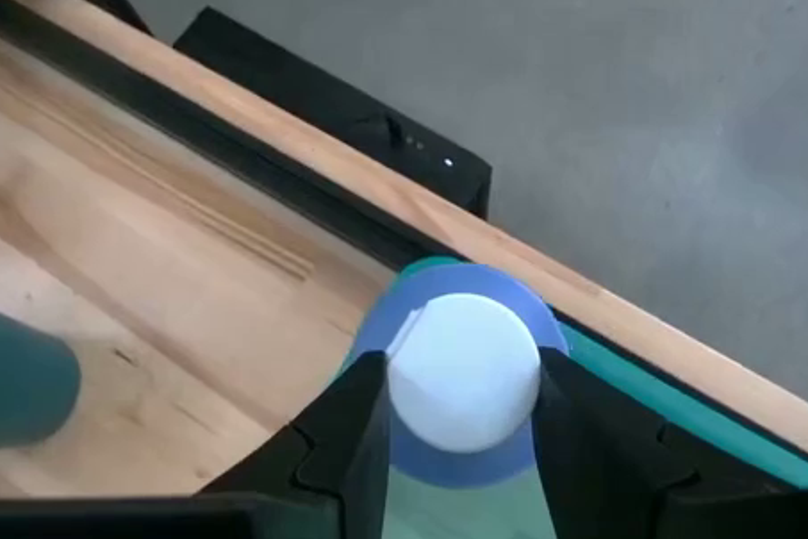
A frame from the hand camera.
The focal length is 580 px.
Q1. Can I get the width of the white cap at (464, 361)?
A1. ~2.6 cm

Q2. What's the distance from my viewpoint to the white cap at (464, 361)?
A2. ~9.7 cm

